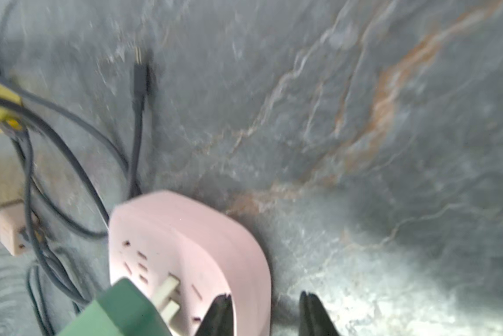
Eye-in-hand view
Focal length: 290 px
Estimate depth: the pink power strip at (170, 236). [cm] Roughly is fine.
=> approx. 13 centimetres
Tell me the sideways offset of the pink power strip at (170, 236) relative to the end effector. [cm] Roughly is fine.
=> left 4 centimetres
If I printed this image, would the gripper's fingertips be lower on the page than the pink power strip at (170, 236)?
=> yes
